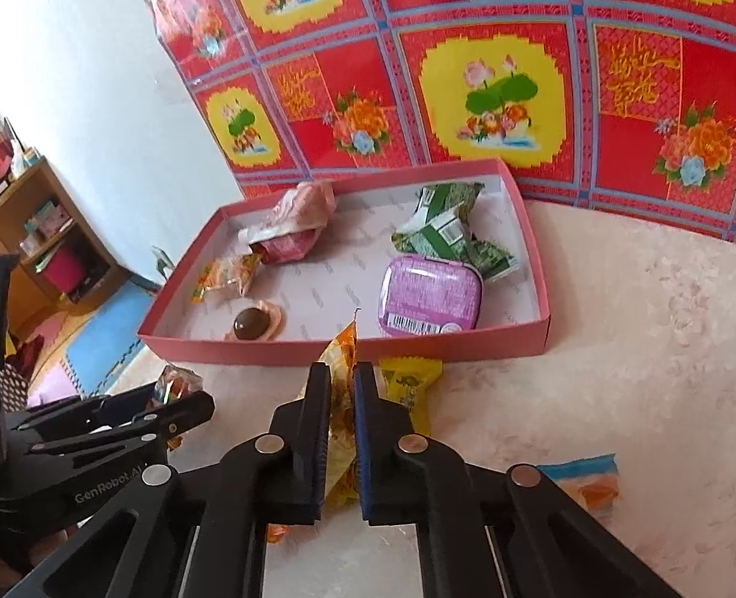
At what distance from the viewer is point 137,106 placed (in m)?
0.45

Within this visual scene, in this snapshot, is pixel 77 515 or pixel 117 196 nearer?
pixel 77 515

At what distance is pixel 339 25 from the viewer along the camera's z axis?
23.4cm

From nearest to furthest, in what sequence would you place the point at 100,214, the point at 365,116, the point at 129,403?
the point at 129,403, the point at 365,116, the point at 100,214

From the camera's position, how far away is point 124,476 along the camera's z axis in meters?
0.10

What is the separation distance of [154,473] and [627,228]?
304 millimetres

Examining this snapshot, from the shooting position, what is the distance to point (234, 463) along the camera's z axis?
0.230ft

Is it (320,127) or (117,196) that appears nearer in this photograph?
(320,127)

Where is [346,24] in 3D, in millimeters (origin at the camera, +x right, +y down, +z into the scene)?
(-14, -220, 232)

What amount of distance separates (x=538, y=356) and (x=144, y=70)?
1.909 ft

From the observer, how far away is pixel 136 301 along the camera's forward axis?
1.41 meters

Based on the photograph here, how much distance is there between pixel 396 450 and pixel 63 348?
2038mm

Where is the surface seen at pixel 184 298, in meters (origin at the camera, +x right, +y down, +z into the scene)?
(-0.161, 0.001, 0.292)

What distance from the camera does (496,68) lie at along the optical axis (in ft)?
0.69

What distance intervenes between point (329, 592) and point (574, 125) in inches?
12.60

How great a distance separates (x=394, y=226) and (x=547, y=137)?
144mm

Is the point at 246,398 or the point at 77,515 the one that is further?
the point at 246,398

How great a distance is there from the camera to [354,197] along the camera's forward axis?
319 mm

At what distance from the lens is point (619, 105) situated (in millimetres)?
180

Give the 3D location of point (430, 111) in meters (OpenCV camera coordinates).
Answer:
(0.053, -0.152, 0.267)

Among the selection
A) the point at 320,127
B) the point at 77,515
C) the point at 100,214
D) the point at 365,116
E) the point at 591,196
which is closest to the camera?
the point at 77,515

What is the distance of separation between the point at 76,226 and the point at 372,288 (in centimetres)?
181.3

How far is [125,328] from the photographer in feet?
4.29
